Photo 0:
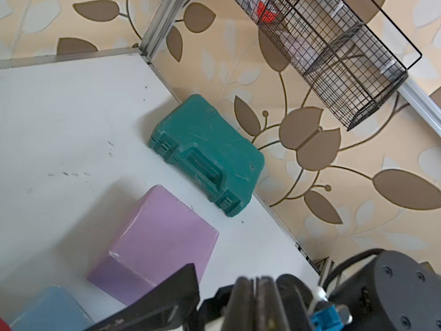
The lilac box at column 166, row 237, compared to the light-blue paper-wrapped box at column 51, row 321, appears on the right side in the image.
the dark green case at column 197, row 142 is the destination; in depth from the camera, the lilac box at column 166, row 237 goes farther
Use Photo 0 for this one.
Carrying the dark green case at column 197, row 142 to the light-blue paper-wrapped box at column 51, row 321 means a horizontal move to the left in the frame.
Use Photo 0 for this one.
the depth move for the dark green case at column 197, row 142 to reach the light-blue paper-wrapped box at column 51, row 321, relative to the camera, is closer
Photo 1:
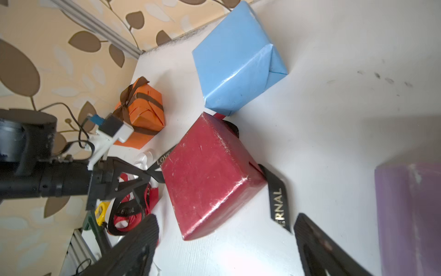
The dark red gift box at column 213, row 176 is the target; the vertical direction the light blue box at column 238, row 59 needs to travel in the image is down.
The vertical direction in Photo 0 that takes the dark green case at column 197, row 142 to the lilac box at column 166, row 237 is down.
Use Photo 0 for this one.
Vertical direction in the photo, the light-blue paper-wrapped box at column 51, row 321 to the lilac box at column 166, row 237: up.
